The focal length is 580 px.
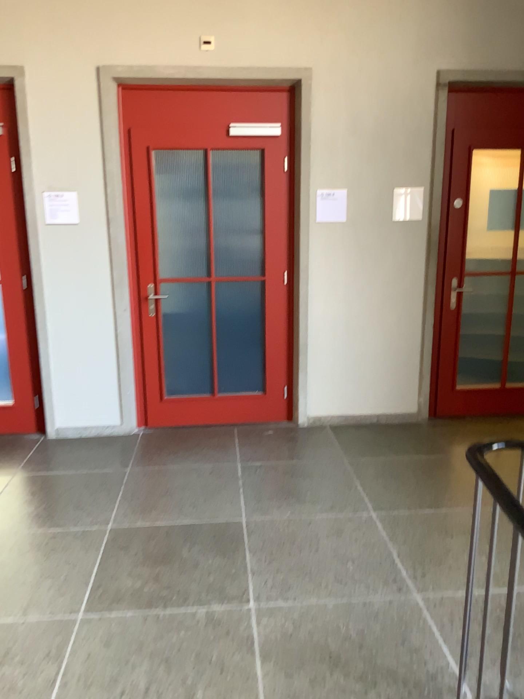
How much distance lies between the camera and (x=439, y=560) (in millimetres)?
2658

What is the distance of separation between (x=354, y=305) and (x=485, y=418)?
1395 mm

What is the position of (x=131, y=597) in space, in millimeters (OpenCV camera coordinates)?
(-538, 1061, 2404)

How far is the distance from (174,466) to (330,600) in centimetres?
154

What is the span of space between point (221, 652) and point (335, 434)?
2.25 meters

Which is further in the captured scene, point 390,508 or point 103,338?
point 103,338

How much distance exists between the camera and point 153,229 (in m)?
4.02

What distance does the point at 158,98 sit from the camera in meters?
3.85

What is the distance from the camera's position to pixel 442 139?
13.3ft

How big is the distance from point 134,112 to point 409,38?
6.20 feet

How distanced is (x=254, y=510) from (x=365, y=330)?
5.61 ft

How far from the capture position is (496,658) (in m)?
1.44

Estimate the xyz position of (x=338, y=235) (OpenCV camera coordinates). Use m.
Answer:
(0.54, -0.75, 4.07)

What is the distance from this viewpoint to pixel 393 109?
3932mm

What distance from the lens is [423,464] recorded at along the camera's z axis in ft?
12.0

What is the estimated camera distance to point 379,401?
14.4 feet

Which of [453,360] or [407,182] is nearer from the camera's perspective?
[407,182]

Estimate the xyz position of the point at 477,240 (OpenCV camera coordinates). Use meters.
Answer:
(1.61, -0.75, 4.30)

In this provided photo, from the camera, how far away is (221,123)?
154 inches

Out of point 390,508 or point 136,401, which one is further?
point 136,401

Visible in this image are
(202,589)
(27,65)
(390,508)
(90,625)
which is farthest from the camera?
(27,65)

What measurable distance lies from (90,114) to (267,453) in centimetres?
250

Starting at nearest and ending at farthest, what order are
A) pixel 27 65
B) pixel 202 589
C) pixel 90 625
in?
1. pixel 90 625
2. pixel 202 589
3. pixel 27 65
